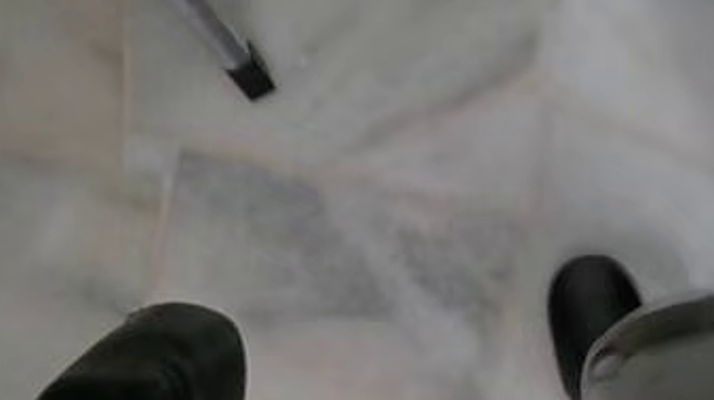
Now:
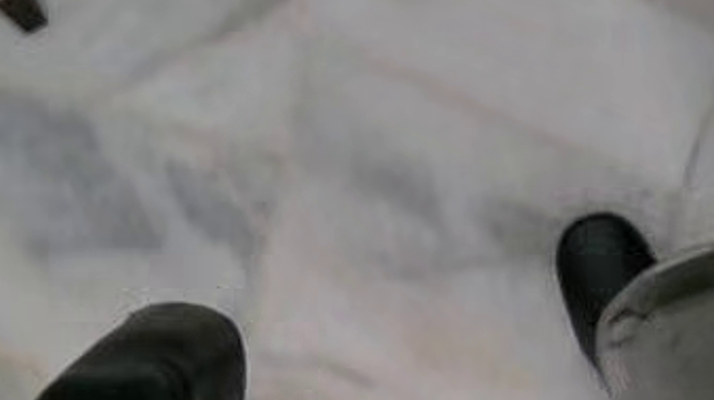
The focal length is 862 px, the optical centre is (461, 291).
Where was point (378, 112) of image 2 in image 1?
[621, 179]
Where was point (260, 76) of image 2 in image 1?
[499, 144]
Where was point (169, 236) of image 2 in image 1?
[399, 304]
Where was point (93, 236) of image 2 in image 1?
[319, 307]
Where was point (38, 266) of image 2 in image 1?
[259, 338]
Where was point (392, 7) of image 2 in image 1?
[637, 74]
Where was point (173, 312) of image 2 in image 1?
on the gripper
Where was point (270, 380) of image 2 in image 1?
out of view
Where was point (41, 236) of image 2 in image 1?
[262, 308]
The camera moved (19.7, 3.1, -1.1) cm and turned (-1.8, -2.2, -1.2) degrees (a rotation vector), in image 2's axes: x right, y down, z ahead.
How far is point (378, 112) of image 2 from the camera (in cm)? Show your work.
Match in image 1: (621, 179)
Lens distortion: small
Corrected for the turn = (621, 179) rotated by (1.8, 2.2, 1.2) degrees = (659, 154)
Shift in x = 659 − 378 = 281 px
Pixels from centre = 659 − 461 = 198 px
Depth = (focal length × move right − pixels from centre × move ahead) ÷ shift = (862 × 19.7 − 198 × (-1.1)) ÷ 281 = (16981.4 − (-217.8)) ÷ 281 = 17199.2 ÷ 281 = 61.2 cm
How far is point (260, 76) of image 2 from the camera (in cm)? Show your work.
Match in image 1: (499, 144)
Lens distortion: small
Corrected for the turn = (499, 144) rotated by (1.8, 2.2, 1.2) degrees = (536, 117)
Shift in x = 536 − 260 = 276 px
Pixels from centre = 536 − 461 = 75 px
Depth = (focal length × move right − pixels from centre × move ahead) ÷ shift = (862 × 19.7 − 75 × (-1.1)) ÷ 276 = (16981.4 − (-82.5)) ÷ 276 = 17063.9 ÷ 276 = 61.8 cm
